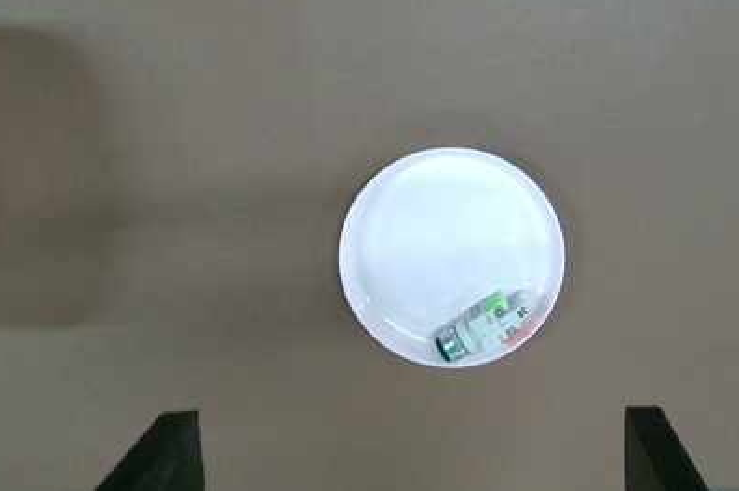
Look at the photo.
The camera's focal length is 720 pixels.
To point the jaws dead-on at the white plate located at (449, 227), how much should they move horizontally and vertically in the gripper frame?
Right 0.006 m, down 0.046 m
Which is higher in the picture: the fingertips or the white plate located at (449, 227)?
The white plate located at (449, 227)
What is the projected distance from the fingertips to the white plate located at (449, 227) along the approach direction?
About 0.433 m
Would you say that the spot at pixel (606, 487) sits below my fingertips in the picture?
Yes
